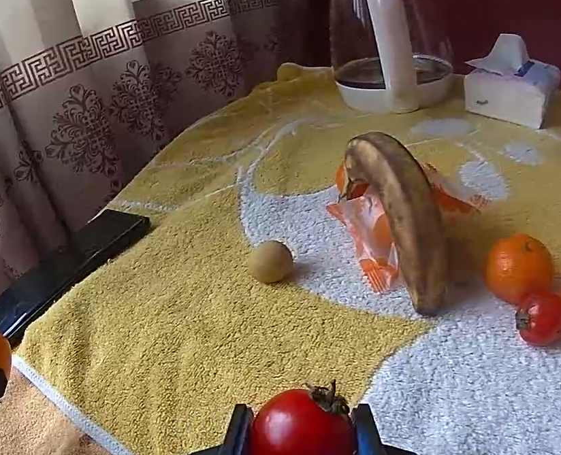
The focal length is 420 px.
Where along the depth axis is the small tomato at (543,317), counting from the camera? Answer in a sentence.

The photo places the small tomato at (543,317) at a depth of 171 mm.

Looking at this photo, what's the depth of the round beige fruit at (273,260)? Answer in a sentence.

The estimated depth of the round beige fruit at (273,260) from the camera is 255 mm.

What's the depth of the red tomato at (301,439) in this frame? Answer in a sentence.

Seen from the camera, the red tomato at (301,439) lies at a depth of 94 mm.

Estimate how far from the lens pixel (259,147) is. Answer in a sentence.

The scene depth at pixel (259,147) is 428 mm.

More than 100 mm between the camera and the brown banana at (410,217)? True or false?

True.

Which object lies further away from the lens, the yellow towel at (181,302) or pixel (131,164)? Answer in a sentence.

Of the pair the yellow towel at (181,302) and pixel (131,164), the one farther out is pixel (131,164).

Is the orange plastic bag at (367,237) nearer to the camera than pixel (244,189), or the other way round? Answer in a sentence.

In the depth comparison of pixel (244,189) and the orange plastic bag at (367,237), the closer one is the orange plastic bag at (367,237).

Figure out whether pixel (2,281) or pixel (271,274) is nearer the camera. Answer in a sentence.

Between pixel (271,274) and pixel (2,281), the one closer to the camera is pixel (271,274).

